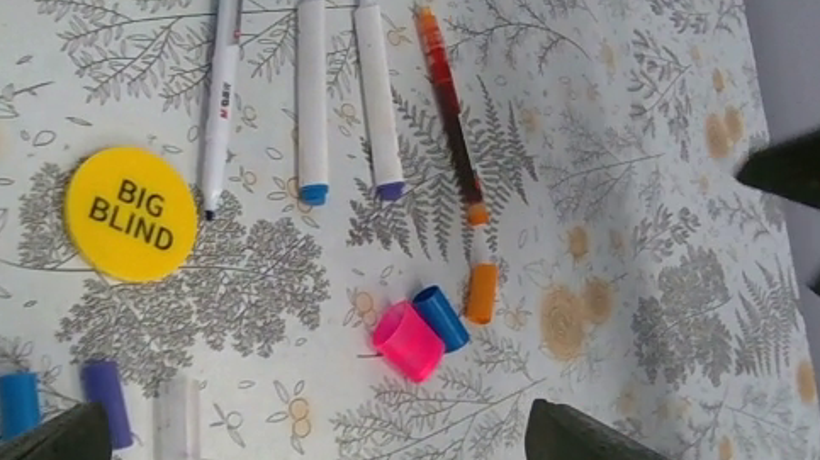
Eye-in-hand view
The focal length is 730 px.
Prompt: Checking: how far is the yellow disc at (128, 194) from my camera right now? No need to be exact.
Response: 27 cm

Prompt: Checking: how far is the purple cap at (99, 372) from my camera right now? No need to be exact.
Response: 25 cm

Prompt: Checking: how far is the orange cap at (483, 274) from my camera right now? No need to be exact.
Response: 38 cm

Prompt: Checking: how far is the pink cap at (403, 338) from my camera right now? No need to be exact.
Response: 33 cm

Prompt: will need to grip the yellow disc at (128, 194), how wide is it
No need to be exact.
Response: 5 cm

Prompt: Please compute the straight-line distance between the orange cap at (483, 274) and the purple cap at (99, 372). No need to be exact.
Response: 21 cm

